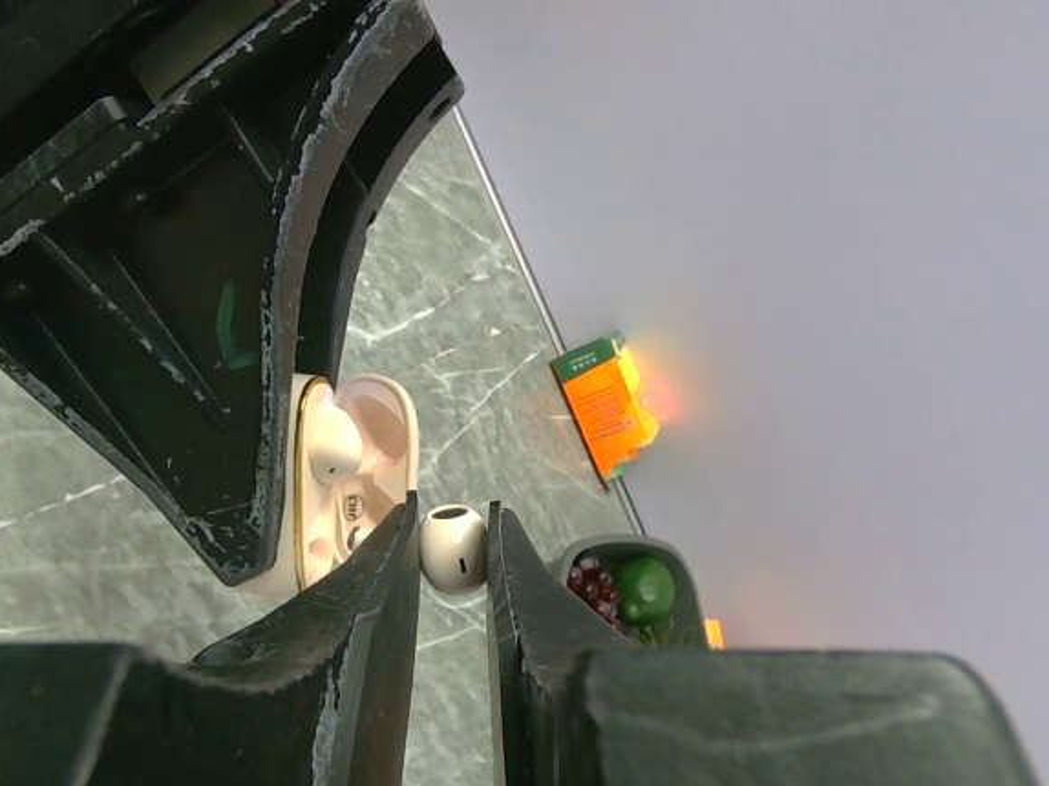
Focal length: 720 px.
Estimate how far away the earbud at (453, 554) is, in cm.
15.4
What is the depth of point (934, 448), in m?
0.668
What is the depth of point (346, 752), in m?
0.066
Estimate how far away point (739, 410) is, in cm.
76.4
